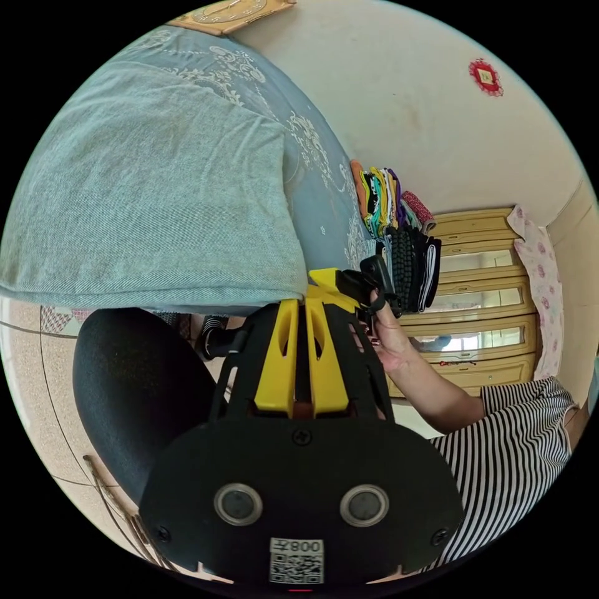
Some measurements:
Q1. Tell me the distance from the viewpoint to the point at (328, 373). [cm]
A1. approx. 7.3 centimetres

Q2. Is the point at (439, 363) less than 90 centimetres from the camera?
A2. no

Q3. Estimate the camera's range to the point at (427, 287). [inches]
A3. approx. 26.7 inches

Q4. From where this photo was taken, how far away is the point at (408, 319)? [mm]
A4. approx. 1531 millimetres

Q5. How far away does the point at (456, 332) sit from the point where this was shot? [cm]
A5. approx. 125.0 centimetres

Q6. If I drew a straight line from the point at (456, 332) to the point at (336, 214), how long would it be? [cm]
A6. approx. 162.1 centimetres

